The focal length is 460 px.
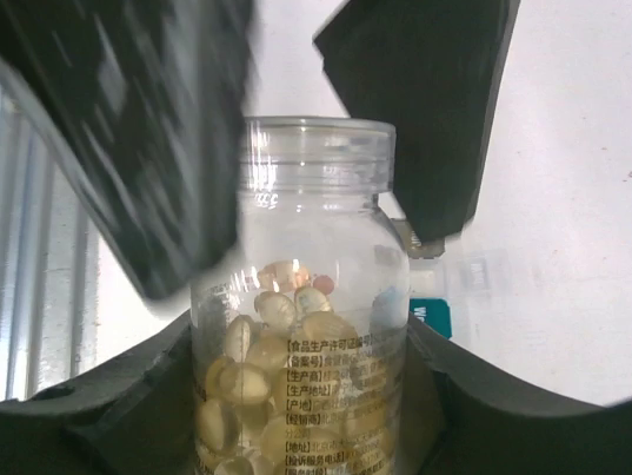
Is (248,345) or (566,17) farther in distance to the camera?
(566,17)

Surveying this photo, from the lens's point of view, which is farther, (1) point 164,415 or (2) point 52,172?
(2) point 52,172

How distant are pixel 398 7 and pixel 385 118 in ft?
0.100

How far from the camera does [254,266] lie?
0.089m

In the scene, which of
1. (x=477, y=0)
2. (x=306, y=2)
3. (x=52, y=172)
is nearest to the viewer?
(x=477, y=0)

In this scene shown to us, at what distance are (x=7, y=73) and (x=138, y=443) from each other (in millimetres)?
59

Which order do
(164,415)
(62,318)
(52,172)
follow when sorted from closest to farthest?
1. (164,415)
2. (62,318)
3. (52,172)

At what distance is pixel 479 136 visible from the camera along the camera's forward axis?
121mm

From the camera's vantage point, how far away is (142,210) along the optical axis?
0.193 ft

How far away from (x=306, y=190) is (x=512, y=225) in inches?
11.66

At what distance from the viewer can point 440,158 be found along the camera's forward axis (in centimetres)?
12.7

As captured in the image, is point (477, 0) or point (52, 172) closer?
point (477, 0)

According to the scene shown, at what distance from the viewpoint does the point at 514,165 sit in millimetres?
360

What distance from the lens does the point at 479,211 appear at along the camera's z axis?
34.8 centimetres

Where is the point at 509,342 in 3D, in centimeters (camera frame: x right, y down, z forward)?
(13.3, 7.2, 31.6)

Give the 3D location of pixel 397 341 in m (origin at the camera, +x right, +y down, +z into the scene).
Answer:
(0.018, 0.023, 0.101)

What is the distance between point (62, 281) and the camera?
329 mm

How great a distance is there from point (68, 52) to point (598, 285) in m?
0.364

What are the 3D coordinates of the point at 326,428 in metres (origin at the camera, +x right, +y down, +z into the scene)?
(0.002, 0.038, 0.090)

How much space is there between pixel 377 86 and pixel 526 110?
0.291 metres

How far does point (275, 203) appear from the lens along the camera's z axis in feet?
0.289

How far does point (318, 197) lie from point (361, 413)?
1.76 inches

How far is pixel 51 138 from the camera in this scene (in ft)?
0.192
